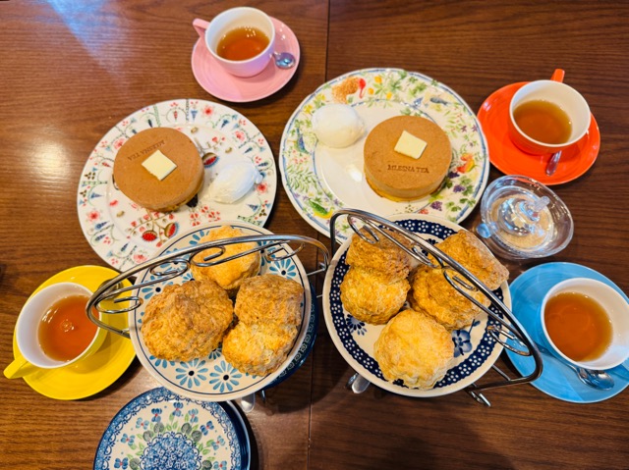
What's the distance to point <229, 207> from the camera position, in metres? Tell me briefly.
0.59 meters or so.

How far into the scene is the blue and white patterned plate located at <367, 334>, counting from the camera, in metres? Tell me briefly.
Estimated at 0.45 meters.

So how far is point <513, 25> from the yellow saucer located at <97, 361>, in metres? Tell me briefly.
Around 0.72 meters, point to point.

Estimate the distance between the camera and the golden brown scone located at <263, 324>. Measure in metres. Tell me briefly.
I'd estimate 0.41 meters.

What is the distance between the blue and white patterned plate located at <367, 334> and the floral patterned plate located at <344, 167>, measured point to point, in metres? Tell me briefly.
Estimated: 0.25 meters.

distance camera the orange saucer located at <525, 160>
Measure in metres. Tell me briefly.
Roughly 0.60 meters from the viewpoint.

